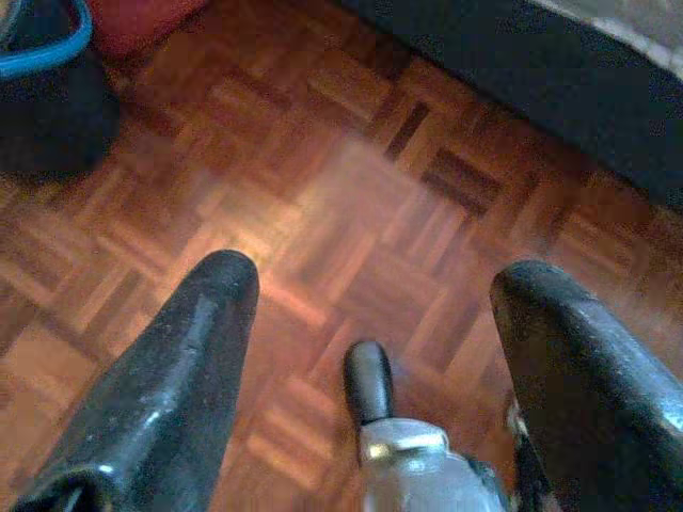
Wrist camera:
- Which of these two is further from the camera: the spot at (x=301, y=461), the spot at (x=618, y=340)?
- the spot at (x=301, y=461)
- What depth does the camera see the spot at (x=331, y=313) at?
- around 689 millimetres
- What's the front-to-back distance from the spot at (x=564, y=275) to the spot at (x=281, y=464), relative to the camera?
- around 556 millimetres
